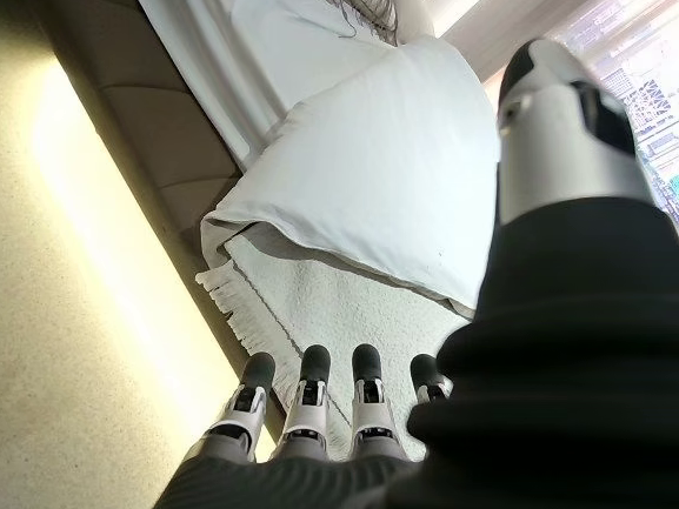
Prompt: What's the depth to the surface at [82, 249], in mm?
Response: 646

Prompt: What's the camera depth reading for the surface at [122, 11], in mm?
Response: 706

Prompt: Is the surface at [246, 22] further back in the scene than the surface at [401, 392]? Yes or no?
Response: yes

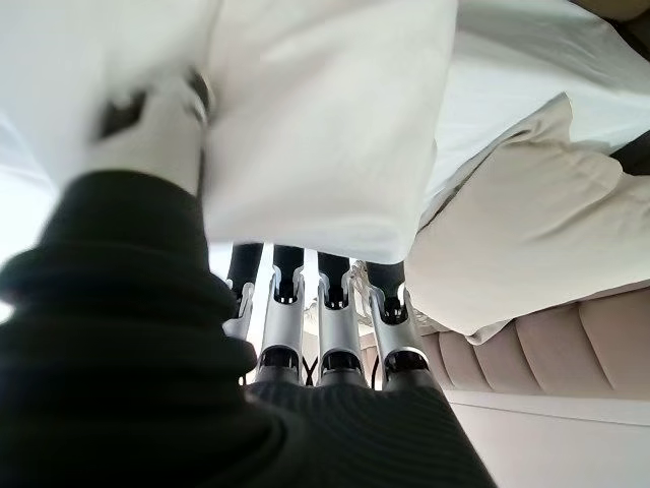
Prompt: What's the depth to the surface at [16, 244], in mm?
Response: 394

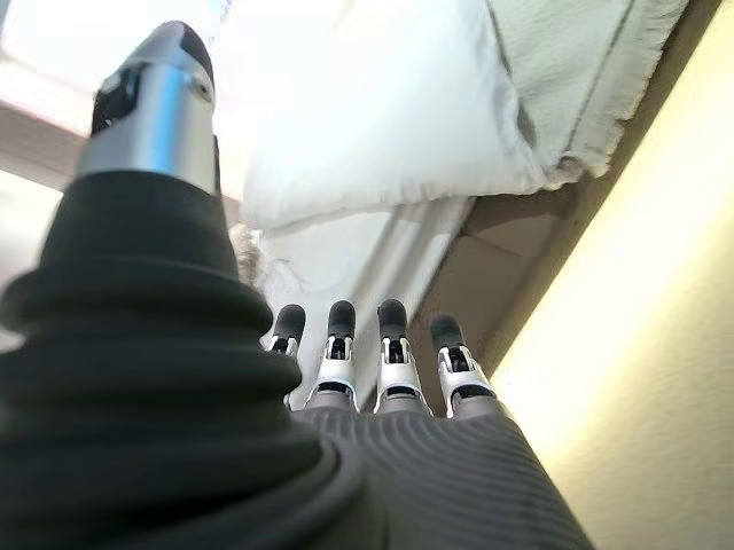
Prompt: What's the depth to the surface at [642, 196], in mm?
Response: 616

